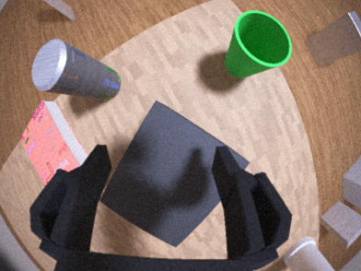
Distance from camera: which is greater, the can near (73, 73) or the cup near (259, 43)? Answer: the cup
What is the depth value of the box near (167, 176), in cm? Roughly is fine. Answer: 16 cm
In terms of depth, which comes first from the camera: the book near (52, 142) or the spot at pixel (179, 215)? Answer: the spot at pixel (179, 215)
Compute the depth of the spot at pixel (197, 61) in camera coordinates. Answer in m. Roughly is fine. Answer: 0.22 m
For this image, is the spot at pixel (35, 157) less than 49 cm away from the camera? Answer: yes
